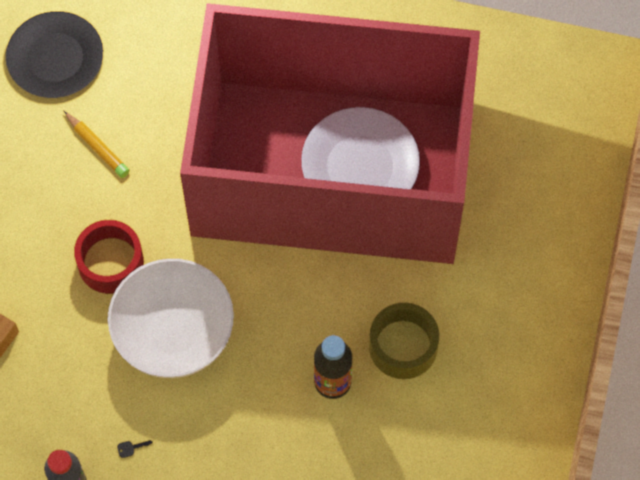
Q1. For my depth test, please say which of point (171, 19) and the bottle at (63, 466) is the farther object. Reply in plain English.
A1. Comparing the bottle at (63, 466) and point (171, 19), the more distant object is point (171, 19).

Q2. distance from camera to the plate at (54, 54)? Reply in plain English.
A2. Seen from the camera, the plate at (54, 54) lies at a depth of 2.89 meters.

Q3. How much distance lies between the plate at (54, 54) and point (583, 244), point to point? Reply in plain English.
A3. From the plate at (54, 54) to point (583, 244) it is 0.83 meters.

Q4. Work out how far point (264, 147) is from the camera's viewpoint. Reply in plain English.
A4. In this image, the depth of point (264, 147) is roughly 2.84 meters.

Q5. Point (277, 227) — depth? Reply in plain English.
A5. The image puts point (277, 227) at a depth of 2.72 meters.

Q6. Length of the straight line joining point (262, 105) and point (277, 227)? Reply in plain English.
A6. The distance separating point (262, 105) and point (277, 227) is roughly 0.23 meters.

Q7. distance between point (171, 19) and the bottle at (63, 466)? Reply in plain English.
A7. The segment joining point (171, 19) and the bottle at (63, 466) has a length of 0.74 meters.

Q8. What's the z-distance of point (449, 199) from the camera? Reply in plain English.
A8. The camera is separated from point (449, 199) by 2.57 meters.

